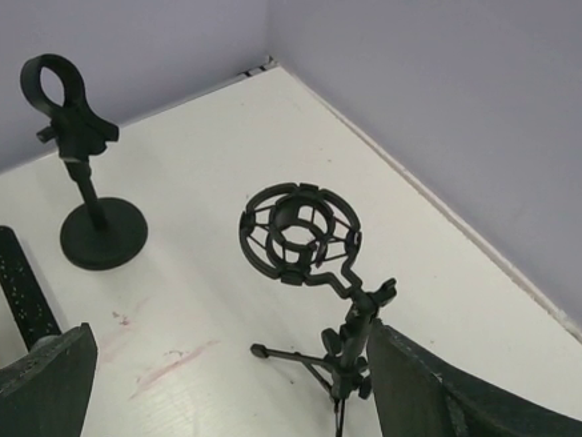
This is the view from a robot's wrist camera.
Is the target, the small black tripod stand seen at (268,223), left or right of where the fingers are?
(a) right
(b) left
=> a
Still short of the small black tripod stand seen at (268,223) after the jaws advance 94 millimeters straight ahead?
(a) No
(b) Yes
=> b
